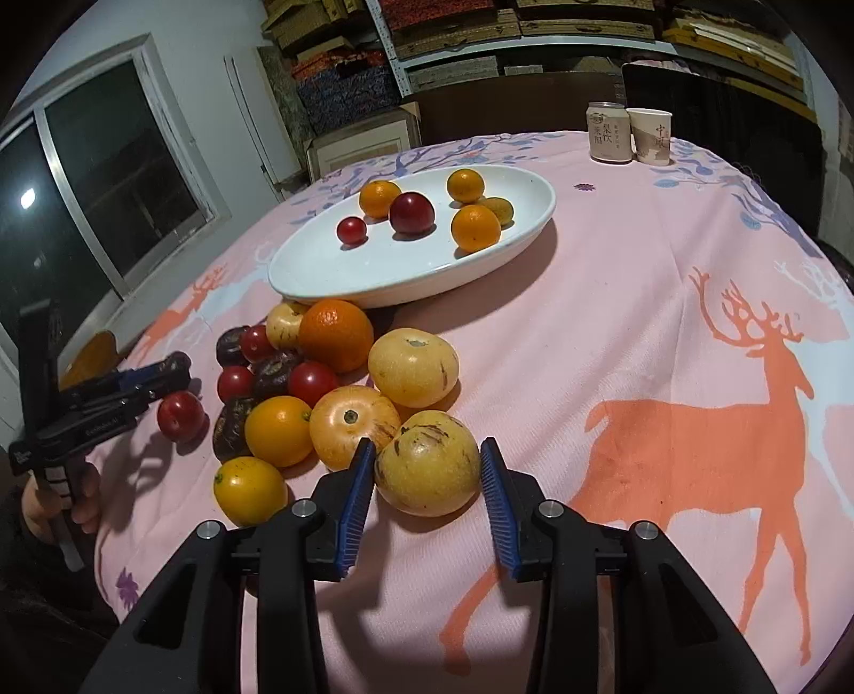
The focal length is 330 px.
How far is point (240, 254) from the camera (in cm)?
42.4
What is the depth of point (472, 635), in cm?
8.6
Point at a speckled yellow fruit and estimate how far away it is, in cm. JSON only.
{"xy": [427, 465], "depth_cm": 10.5}
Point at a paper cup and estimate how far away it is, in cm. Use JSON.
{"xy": [649, 135], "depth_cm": 29.5}
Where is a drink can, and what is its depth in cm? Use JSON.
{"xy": [607, 132], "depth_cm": 31.7}
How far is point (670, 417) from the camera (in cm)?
12.0
